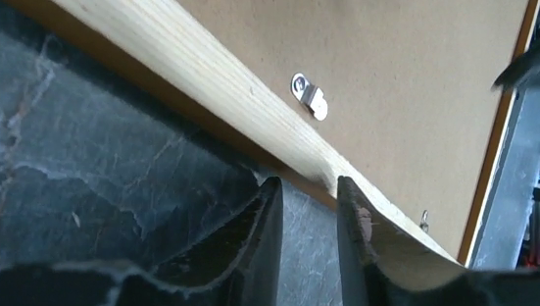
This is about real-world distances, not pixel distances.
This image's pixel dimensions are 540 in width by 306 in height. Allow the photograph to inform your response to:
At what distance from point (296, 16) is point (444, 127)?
176mm

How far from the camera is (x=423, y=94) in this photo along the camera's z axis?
232 millimetres

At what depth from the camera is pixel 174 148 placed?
0.397 ft

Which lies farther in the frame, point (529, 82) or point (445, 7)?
point (445, 7)

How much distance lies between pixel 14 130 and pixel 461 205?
33.4 cm

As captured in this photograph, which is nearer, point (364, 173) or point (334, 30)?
point (334, 30)

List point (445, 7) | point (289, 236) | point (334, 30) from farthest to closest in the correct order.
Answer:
point (445, 7) > point (289, 236) > point (334, 30)

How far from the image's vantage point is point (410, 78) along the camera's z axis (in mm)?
213

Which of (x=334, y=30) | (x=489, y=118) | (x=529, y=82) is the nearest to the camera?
(x=529, y=82)

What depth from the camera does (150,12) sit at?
9.0 cm

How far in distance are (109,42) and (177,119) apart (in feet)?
0.116

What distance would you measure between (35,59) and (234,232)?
5.4 centimetres

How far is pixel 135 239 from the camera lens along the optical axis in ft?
0.387

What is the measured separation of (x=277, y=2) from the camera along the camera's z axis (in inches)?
5.00

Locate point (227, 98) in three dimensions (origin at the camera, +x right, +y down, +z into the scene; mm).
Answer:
(-11, -14, 110)

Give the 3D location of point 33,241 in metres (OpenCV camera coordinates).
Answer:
(-0.051, 0.019, 0.098)

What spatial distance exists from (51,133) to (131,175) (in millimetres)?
23

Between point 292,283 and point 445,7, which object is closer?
point 292,283

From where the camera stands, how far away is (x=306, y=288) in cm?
19.4

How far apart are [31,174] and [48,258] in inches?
0.80

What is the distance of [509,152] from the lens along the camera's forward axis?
526 millimetres

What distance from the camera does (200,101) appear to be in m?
0.105

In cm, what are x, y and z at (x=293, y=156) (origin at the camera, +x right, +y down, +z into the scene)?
(0.8, 0.1, 13.9)
